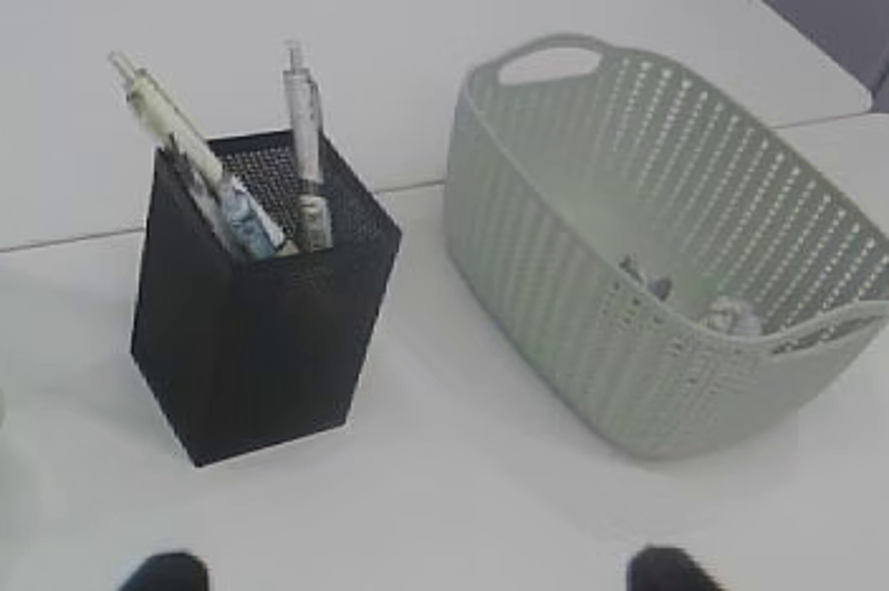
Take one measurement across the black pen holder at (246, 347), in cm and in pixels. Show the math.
Actual size ≈ 13.1 cm
Edge pixels: (243, 453), (286, 133)
Size in the image = √((286 - 243)² + (453 - 133)²) = 323 px
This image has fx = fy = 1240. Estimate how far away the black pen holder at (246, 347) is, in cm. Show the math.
Depth = focal length · actual size / size in the image = 1240 · 13.1 / 323 = 50.3 cm
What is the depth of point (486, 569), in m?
0.496
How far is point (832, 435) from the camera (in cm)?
60.8
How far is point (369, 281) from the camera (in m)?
0.473
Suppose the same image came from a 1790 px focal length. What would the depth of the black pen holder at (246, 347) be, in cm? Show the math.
Depth = focal length · actual size / size in the image = 1790 · 13.1 / 323 = 72.6 cm
